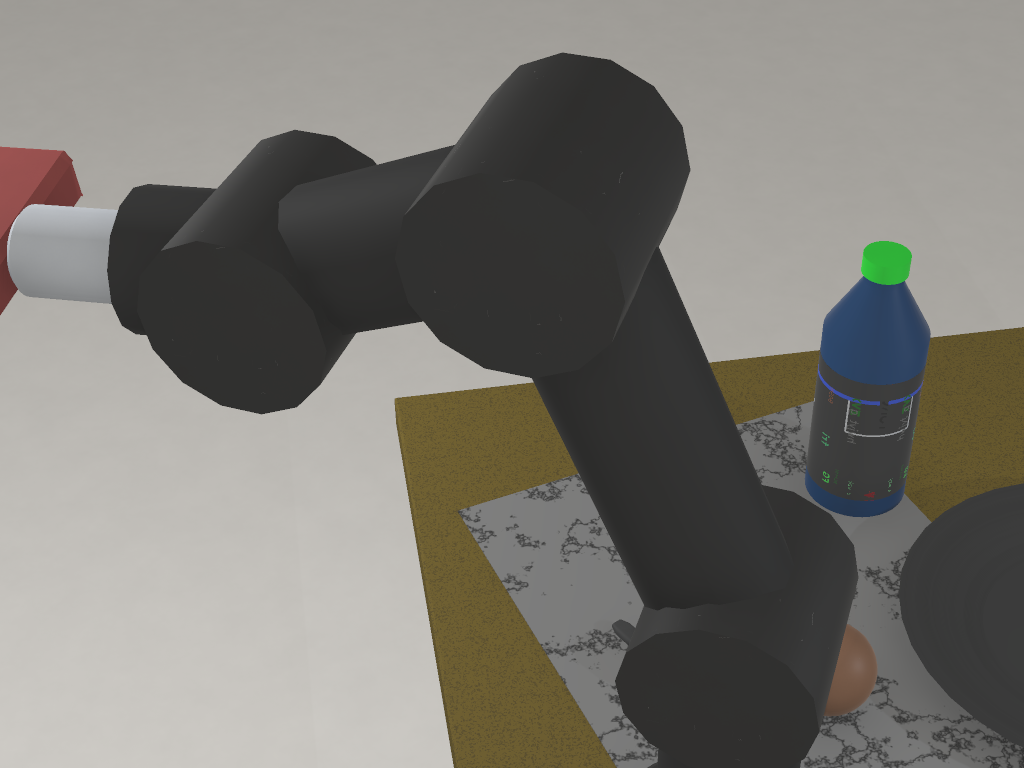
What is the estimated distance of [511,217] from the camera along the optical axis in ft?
2.076

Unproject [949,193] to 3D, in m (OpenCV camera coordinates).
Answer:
(0.837, -0.364, 3.207)

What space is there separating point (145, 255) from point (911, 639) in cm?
52.9

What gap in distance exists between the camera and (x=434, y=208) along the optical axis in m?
0.642

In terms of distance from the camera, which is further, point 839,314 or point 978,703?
point 839,314

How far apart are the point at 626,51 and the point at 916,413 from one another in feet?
8.838

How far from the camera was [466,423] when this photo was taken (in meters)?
1.228

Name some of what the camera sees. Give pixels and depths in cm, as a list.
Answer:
- bottle (868, 389): 107.3 cm

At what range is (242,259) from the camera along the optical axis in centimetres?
72.8

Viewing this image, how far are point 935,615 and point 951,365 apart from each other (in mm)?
284

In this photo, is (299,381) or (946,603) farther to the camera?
(946,603)

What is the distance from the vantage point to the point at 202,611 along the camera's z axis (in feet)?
7.765

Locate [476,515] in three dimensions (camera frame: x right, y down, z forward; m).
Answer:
(-0.024, 0.090, 1.148)

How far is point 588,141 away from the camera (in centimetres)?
65.1

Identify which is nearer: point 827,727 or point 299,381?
point 299,381

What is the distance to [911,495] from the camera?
1158 mm

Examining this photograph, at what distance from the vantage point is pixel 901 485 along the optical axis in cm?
113.9

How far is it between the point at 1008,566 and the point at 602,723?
297 mm
